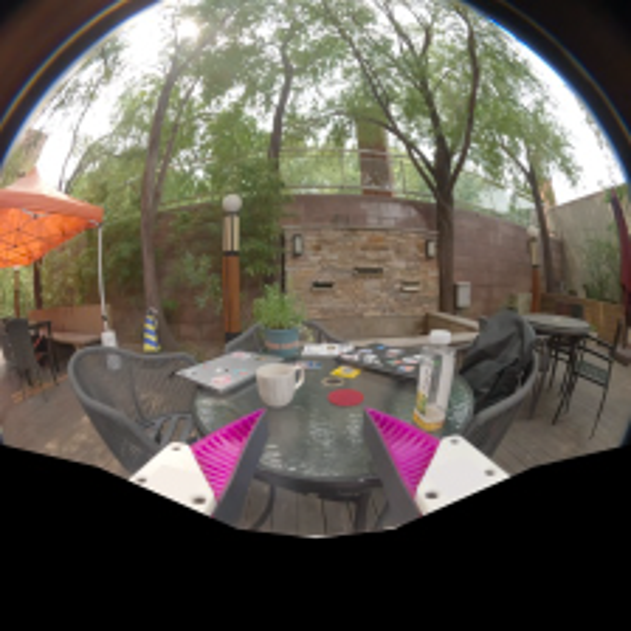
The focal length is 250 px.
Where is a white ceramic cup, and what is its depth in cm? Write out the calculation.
Location: (277, 384)
Edge pixels: (257, 385), (300, 385)
Apparent span = 300 - 257 = 43 px
Physical span: about 9.8 cm
Distance from the camera = focal length * physical span / apparent span = 250 * 9.8 / 43 = 57.0 cm
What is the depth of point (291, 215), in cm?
343.2
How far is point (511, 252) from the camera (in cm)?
368.2
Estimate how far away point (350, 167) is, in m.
3.40
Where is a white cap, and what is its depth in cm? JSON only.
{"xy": [438, 336], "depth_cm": 42.5}
